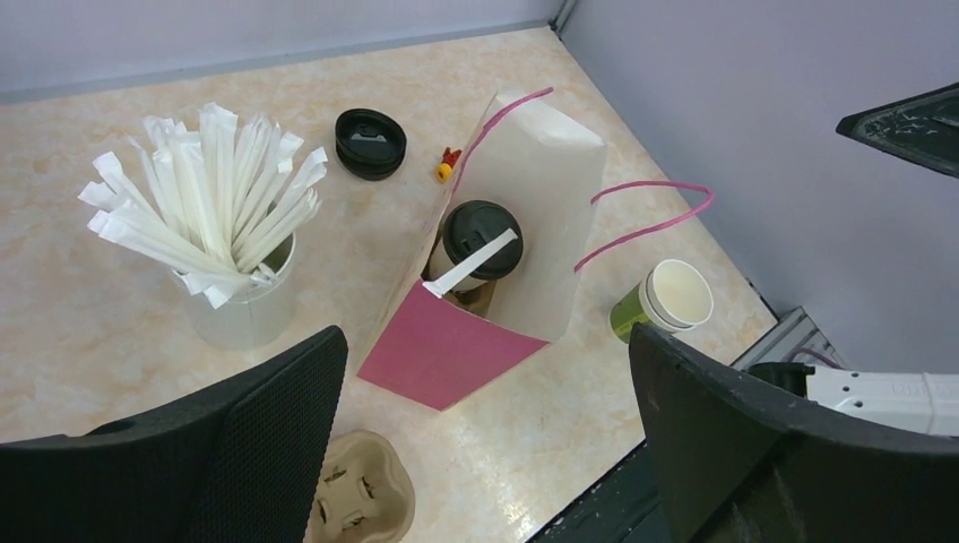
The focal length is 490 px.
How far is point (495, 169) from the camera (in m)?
0.512
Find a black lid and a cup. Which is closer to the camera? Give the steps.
Black lid: at (371, 138), depth ≈ 65.3 cm
Cup: at (667, 302), depth ≈ 58.5 cm
Depths: 58.5 < 65.3
Closer: cup
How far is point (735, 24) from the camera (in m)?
0.768
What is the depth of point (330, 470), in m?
0.447
